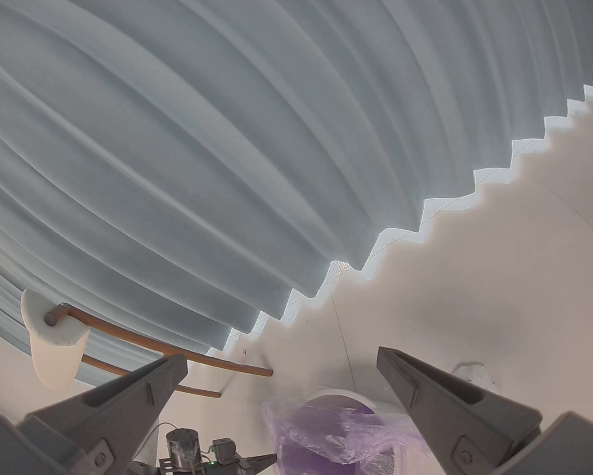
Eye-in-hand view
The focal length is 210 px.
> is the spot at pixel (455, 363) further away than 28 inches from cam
No.
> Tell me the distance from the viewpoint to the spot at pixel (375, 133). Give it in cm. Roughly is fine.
46 centimeters.
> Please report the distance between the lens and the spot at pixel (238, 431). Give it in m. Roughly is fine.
0.54 meters.
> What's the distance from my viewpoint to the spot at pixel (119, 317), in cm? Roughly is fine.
68 centimeters.
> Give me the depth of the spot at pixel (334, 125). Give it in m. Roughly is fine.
0.42 meters.
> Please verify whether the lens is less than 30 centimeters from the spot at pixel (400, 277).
No.
